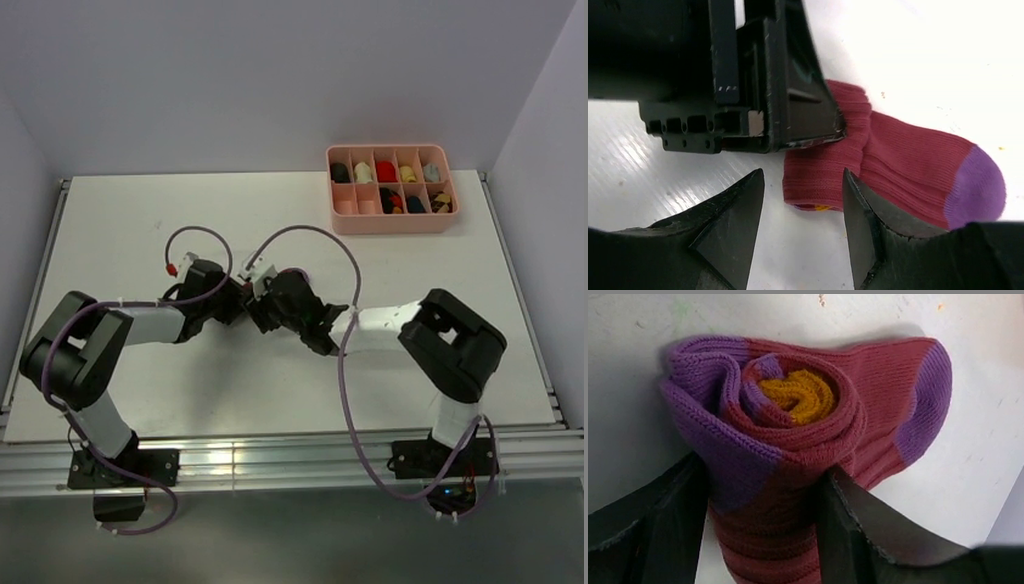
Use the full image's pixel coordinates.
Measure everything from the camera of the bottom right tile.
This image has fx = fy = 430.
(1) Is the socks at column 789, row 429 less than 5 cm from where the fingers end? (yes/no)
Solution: yes
